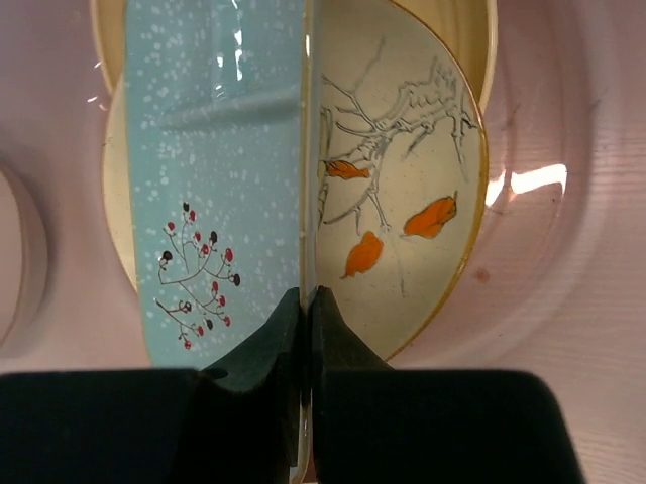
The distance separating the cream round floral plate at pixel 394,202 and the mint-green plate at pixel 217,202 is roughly 8.1 centimeters.
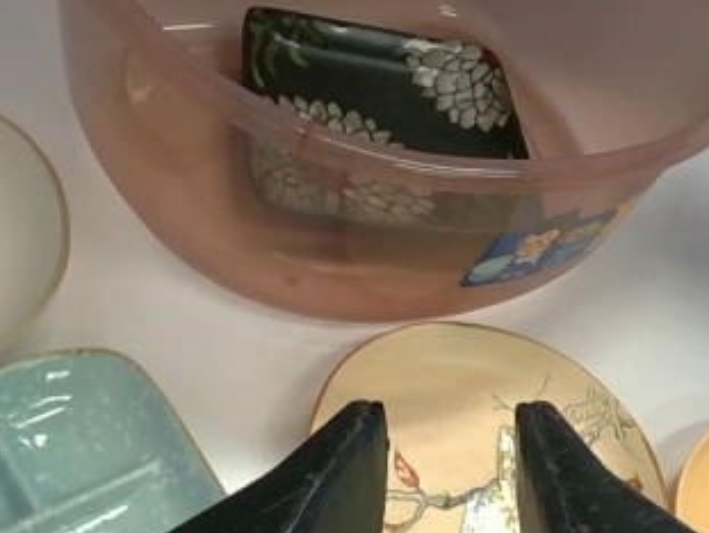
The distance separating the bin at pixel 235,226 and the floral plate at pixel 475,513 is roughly 19.0 centimeters.
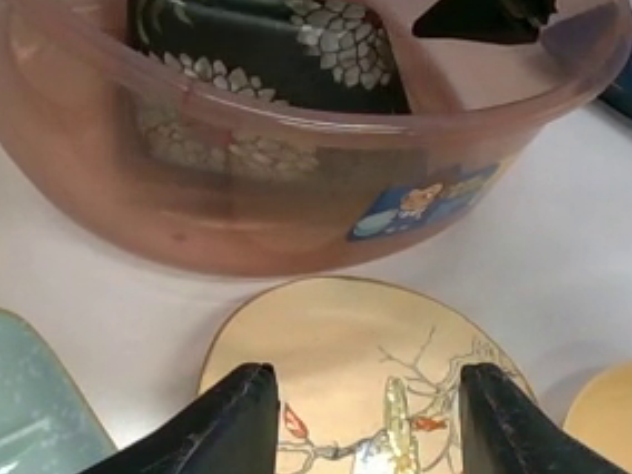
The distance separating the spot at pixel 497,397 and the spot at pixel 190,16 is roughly 53.5 centimeters.
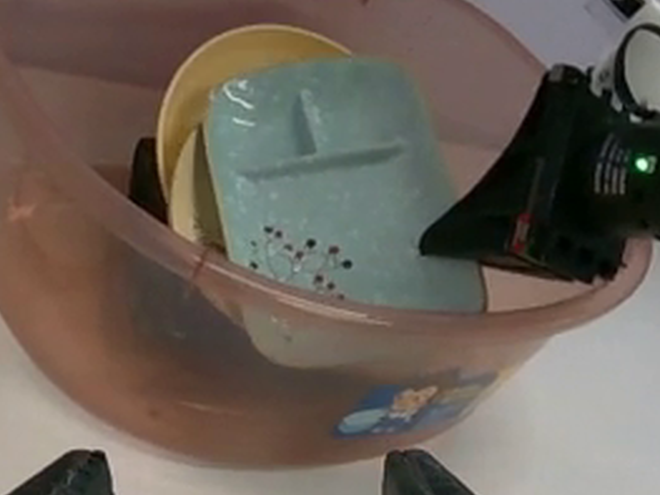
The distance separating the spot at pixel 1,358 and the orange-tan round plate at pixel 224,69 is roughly 23.7 centimeters.
